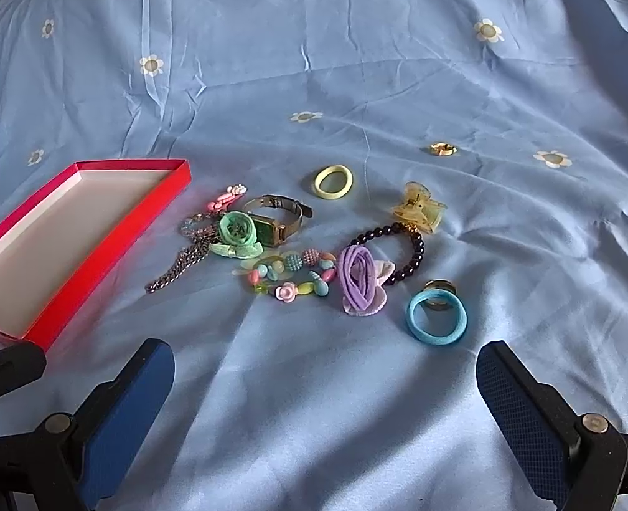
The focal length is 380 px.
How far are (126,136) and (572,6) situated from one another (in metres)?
0.84

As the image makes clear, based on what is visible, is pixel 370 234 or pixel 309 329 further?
pixel 370 234

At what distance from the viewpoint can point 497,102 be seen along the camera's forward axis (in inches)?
18.64

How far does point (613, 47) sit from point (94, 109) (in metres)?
0.94

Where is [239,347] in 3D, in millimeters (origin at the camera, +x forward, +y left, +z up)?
(216, 43, -54)

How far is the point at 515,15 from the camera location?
0.49 meters

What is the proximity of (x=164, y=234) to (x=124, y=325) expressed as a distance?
0.13m

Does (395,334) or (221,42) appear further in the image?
(221,42)

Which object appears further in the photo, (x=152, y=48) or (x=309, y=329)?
(x=152, y=48)

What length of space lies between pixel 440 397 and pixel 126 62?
0.73 metres

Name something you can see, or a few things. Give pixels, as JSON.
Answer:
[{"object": "blue hair tie", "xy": [436, 318]}, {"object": "yellow hair tie", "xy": [333, 182]}, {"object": "green band", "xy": [237, 234]}, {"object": "metal chain", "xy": [181, 271]}, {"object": "black bead bracelet", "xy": [402, 249]}, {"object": "gold ring", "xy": [442, 148]}]

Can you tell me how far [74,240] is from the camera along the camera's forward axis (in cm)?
36.5

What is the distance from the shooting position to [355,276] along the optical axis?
25.3 centimetres

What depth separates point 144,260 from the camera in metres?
0.32

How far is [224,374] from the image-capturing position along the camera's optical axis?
19.9cm

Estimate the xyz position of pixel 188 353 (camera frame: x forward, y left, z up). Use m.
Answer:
(0.213, 0.074, -0.058)

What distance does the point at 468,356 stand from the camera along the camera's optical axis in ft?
0.61

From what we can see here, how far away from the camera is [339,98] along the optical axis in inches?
21.10
